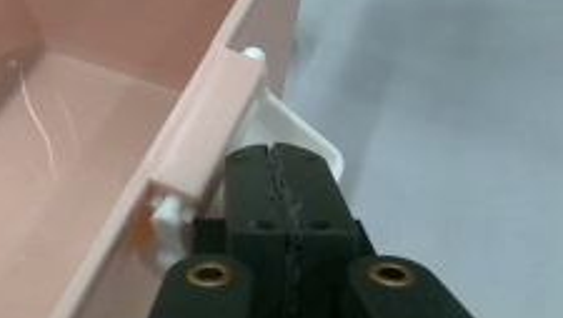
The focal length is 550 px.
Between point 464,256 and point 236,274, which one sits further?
point 464,256

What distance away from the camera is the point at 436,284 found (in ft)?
0.248

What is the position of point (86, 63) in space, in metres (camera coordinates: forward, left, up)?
(0.269, 0.098, 0.048)

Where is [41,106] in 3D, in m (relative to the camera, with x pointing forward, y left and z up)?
(0.251, 0.114, 0.025)

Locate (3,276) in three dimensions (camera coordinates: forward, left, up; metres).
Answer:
(0.201, 0.109, -0.046)

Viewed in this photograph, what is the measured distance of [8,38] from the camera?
0.261m

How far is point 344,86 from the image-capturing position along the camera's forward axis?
0.918 feet

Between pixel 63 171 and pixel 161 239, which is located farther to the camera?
pixel 63 171

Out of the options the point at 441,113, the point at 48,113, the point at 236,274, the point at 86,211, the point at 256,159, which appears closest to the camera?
the point at 236,274

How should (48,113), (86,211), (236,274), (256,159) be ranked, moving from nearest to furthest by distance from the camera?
(236,274) → (256,159) → (86,211) → (48,113)

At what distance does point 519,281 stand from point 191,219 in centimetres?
18.9

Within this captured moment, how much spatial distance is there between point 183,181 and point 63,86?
0.209m

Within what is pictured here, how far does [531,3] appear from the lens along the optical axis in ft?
1.096

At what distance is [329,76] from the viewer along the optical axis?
0.927ft

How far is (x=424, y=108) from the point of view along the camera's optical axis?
0.277 meters

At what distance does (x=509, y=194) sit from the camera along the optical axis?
252 mm

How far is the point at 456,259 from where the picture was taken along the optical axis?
229 millimetres

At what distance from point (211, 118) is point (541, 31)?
28.9 centimetres

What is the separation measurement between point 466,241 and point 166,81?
154 millimetres

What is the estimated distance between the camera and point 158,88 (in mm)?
265

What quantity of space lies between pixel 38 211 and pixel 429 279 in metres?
0.188

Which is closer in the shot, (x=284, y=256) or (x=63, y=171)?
(x=284, y=256)

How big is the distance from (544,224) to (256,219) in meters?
0.200
